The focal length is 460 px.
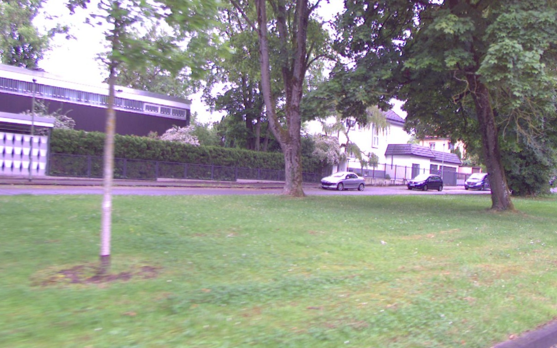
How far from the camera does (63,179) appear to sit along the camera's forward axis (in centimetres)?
2409

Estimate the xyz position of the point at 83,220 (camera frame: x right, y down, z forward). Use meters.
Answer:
(-3.70, 0.86, 8.80)

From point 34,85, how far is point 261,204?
71.8 feet

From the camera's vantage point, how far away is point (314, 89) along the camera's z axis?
1324 cm

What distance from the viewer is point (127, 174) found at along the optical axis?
27486 mm

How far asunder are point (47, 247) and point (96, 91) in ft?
92.0

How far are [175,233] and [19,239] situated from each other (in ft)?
7.42

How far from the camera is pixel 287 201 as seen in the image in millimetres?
15452

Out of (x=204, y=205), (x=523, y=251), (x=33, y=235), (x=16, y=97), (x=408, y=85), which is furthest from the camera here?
(x=16, y=97)

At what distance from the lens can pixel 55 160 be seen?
2472cm

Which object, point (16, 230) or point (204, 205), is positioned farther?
point (204, 205)

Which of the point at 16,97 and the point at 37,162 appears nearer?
the point at 37,162

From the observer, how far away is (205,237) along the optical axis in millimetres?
7575

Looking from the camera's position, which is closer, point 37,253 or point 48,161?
point 37,253

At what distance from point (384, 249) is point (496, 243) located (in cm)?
287

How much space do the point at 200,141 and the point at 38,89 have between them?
10647mm

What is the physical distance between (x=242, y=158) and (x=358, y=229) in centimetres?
2411

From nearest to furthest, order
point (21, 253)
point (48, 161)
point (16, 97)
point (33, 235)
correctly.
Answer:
1. point (21, 253)
2. point (33, 235)
3. point (48, 161)
4. point (16, 97)

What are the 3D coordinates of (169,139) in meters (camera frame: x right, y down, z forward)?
(-6.87, -2.09, 29.32)

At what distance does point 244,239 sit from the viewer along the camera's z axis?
7.41 metres

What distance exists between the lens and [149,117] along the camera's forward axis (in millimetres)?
34485

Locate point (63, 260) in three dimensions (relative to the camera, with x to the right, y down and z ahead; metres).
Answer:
(-2.66, 1.03, 5.71)

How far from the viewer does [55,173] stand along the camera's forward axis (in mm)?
24702
